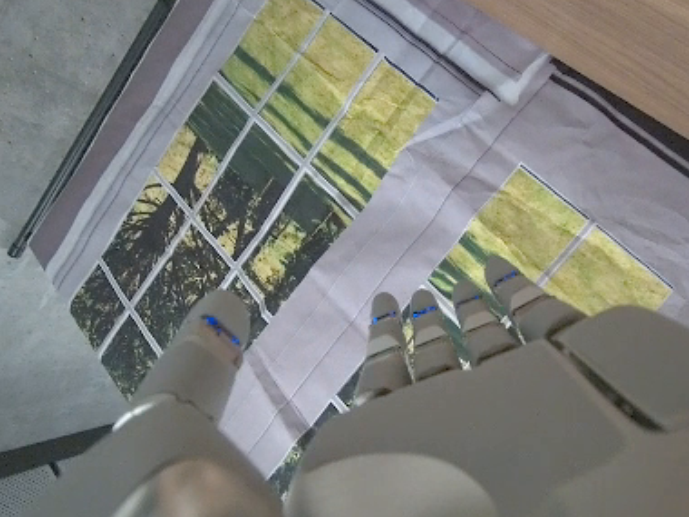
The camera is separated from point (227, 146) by 759 mm.
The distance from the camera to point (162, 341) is 767 mm.
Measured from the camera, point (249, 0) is 794 mm away.
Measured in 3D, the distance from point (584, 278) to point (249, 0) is 722 mm.
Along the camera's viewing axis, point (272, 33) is 748 mm out.
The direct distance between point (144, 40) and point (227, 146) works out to 343 mm.
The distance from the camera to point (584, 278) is 437 mm.
